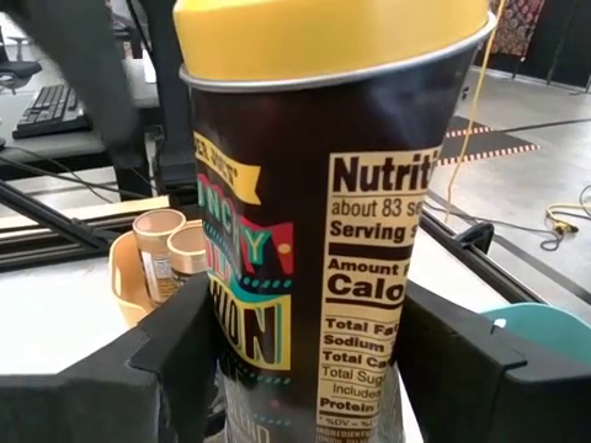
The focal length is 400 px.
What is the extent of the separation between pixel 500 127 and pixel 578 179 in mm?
1218

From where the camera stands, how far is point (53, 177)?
81.1cm

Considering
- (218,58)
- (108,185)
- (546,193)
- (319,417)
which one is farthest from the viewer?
(546,193)

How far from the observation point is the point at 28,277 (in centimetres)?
52.7

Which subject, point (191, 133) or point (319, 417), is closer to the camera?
point (319, 417)

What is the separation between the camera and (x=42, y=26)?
101mm

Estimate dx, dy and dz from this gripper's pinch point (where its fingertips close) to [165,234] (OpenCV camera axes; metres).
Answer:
(-0.141, -0.005, 0.306)

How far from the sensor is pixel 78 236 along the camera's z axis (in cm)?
55.1

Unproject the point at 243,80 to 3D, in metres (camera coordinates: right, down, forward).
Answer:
(-0.008, -0.022, 0.061)

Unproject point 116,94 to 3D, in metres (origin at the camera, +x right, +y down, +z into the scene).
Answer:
(-0.048, -0.034, 0.103)

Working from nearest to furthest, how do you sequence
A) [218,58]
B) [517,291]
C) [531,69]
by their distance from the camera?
[218,58]
[517,291]
[531,69]

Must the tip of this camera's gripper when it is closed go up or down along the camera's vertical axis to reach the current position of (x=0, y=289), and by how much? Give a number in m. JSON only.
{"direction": "down", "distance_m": 0.073}

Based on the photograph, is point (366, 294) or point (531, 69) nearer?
point (366, 294)

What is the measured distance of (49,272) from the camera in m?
0.54

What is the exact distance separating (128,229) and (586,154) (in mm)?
3961

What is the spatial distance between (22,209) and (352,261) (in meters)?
0.56

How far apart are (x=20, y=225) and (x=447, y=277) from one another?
0.66 m

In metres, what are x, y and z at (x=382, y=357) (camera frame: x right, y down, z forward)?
(0.017, 0.027, 0.081)

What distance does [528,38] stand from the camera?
16.891ft

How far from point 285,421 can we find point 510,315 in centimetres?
37.5

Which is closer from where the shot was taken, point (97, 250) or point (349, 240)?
point (349, 240)

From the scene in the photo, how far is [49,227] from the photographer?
523mm

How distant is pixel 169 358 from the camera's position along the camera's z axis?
62 mm

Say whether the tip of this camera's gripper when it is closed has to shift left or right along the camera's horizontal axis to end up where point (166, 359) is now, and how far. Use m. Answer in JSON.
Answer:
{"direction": "left", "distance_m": 0.023}

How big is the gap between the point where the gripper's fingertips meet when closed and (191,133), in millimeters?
477

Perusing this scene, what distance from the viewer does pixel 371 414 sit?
0.288 ft

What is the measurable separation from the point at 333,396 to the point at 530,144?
13.788 feet
